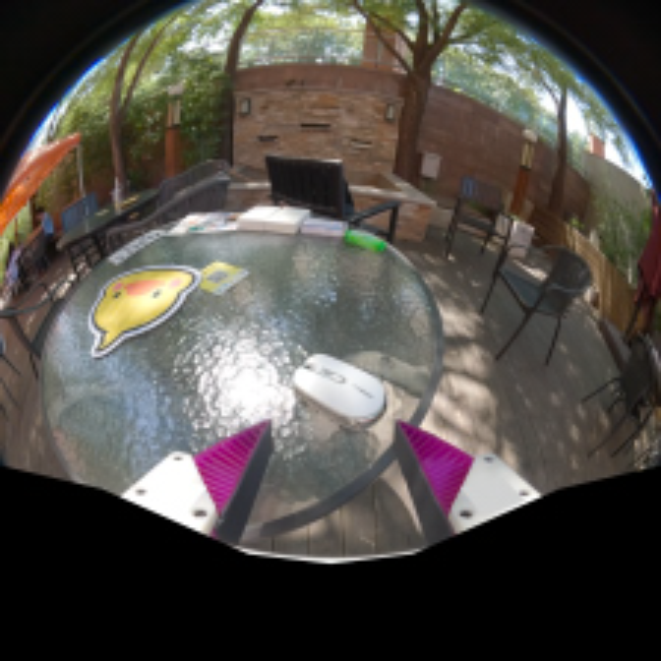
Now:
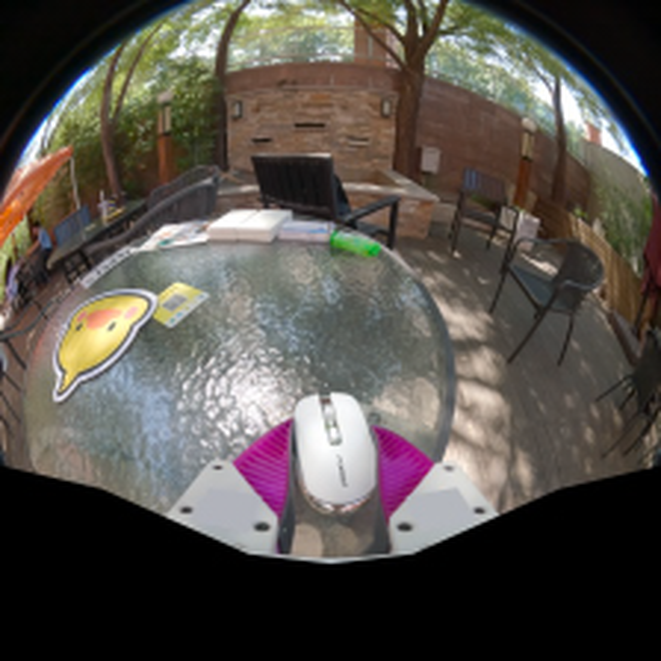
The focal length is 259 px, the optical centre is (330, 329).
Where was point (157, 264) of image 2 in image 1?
[191, 246]
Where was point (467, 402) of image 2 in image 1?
[456, 393]
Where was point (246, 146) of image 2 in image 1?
[252, 143]
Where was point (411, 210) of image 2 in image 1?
[409, 214]
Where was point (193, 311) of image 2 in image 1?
[236, 284]
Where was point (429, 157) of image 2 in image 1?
[429, 163]
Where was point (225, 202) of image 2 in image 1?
[232, 197]
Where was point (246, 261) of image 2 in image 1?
[274, 249]
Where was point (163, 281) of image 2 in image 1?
[201, 261]
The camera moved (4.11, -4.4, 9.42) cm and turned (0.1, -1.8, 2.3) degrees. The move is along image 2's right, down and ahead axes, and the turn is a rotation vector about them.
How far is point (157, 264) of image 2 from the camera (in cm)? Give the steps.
In image 1: (191, 246)
Lens distortion: too large to triangulate
Estimated depth ~ 41.2 cm
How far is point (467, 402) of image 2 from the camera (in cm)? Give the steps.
In image 1: (456, 393)
Lens distortion: too large to triangulate
Estimated depth ~ 104.5 cm
